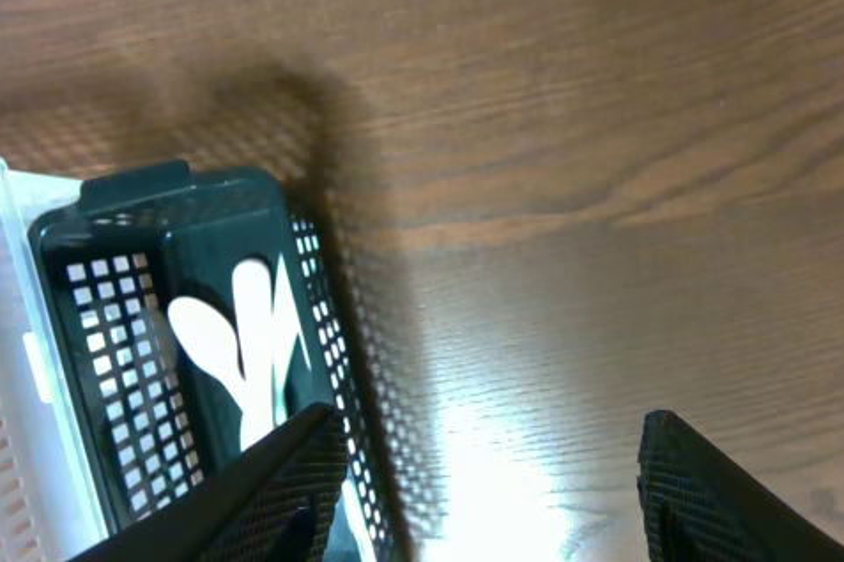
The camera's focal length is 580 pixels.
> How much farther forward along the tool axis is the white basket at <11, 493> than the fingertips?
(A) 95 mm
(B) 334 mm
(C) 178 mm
(C)
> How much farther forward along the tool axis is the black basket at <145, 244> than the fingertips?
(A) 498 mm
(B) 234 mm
(B)
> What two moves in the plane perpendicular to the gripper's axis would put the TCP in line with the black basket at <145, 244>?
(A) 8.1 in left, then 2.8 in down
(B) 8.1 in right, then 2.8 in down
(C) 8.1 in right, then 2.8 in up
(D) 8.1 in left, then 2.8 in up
(A)
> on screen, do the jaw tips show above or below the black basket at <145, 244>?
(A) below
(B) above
(A)
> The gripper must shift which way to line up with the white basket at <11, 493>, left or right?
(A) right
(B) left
(B)
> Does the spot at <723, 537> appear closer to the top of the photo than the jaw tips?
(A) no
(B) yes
(A)
